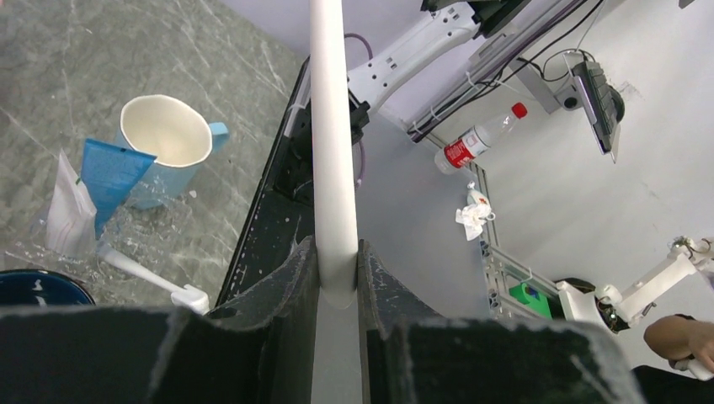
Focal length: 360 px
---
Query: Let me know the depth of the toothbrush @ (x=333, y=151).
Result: approximately 12.9 centimeters
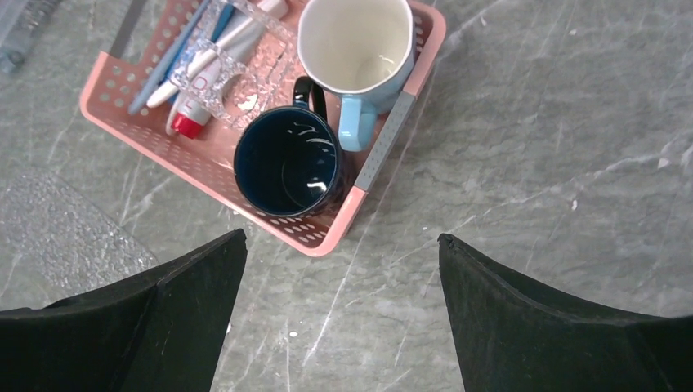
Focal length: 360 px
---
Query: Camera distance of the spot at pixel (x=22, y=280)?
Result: approximately 46.2 centimeters
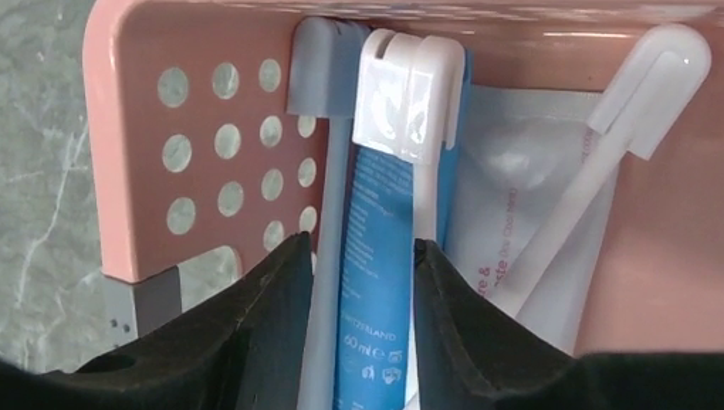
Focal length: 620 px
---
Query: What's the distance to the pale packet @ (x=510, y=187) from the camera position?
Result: approximately 16.2 centimeters
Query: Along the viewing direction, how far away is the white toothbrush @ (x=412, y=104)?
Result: approximately 13.6 centimeters
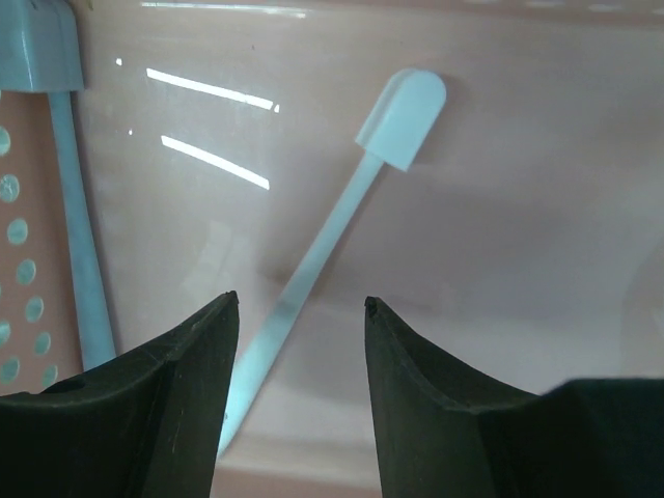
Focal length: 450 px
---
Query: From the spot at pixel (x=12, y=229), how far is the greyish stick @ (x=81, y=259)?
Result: approximately 2.7 centimeters
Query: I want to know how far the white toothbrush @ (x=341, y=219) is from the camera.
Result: approximately 15.5 centimeters
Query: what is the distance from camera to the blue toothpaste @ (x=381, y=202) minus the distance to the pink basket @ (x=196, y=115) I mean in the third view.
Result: approximately 3.0 centimeters
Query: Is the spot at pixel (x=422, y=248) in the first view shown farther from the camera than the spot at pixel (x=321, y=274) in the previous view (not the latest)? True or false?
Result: true
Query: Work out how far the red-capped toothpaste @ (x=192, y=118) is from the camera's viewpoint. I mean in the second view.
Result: approximately 37.3 centimeters
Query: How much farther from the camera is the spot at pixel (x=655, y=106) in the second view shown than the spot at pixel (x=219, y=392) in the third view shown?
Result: 22.4 centimeters
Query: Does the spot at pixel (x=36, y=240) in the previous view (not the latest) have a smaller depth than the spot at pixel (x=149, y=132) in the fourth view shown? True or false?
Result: false
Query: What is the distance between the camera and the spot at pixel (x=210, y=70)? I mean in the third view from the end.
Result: approximately 36.9 centimeters
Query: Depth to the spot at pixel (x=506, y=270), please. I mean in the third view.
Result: approximately 16.3 centimeters
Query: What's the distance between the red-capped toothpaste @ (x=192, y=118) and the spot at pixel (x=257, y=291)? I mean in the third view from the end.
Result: approximately 19.6 centimeters
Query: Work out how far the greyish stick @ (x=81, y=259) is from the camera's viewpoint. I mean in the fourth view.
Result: approximately 16.4 centimeters
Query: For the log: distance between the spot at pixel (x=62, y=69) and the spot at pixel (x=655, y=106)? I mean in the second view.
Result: approximately 66.8 centimeters
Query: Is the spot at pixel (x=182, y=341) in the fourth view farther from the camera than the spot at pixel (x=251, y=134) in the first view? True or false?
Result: false
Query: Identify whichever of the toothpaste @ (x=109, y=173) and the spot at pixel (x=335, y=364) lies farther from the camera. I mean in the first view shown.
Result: the spot at pixel (x=335, y=364)
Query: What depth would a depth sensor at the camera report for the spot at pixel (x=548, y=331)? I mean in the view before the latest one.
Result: approximately 16.1 centimeters
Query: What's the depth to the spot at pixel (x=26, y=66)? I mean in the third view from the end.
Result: approximately 48.3 centimeters
